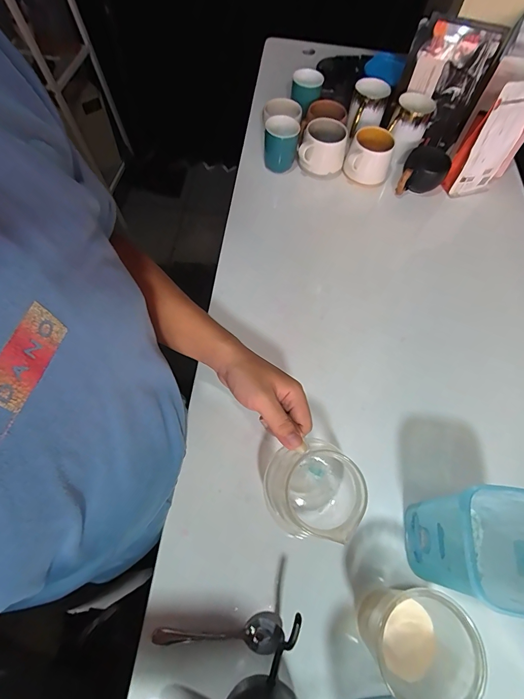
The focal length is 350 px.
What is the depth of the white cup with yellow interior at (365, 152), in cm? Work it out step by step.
Opposite edges: (380, 127), (360, 185)
Actual size parallel to the image plane ≈ 12.0 cm
Apparent size = √((380 − 360)² + (185 − 127)²) = 61 px
Depth = focal length × actual size ÷ apparent size = 350 × 12.0 ÷ 61 = 68.9 cm
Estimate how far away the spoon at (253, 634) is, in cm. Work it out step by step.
Opposite edges: (152, 642), (282, 621)
Actual size parallel to the image plane ≈ 13.9 cm
Apparent size = √((282 − 152)² + (642 − 621)²) = 132 px
Depth = focal length × actual size ÷ apparent size = 350 × 13.9 ÷ 132 = 36.9 cm
